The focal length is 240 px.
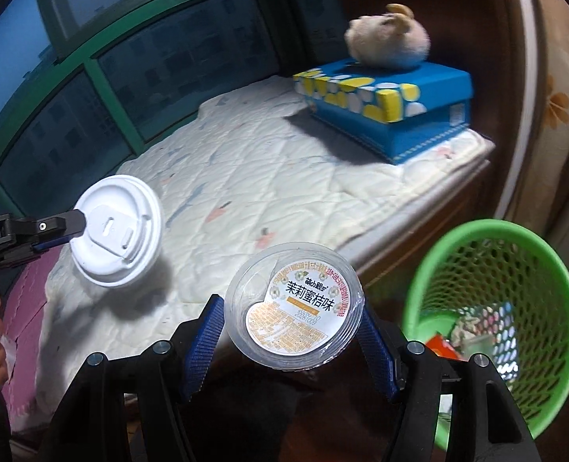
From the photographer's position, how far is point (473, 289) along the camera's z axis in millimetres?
296

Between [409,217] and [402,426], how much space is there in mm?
199

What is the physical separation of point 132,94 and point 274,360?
33.64 inches

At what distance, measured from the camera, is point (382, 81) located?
203mm

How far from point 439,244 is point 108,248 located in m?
0.298

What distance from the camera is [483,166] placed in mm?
250

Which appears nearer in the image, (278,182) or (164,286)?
(164,286)

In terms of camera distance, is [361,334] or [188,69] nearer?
[361,334]

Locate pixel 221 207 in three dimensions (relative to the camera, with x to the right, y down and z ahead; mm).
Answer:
(-78, -29, 296)

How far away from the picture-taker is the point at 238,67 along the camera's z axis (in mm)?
697

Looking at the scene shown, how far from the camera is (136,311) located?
223mm

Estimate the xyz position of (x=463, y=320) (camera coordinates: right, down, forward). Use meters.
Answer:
(0.324, 0.161, 0.331)

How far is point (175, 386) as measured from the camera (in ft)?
0.188

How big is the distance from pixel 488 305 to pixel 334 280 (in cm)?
38.0

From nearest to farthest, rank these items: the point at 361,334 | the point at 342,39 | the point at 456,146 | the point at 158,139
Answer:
the point at 361,334 < the point at 456,146 < the point at 342,39 < the point at 158,139

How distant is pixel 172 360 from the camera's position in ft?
0.218

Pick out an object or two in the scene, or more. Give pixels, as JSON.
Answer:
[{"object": "green mesh basket", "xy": [498, 298]}]

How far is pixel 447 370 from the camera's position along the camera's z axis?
0.058 m
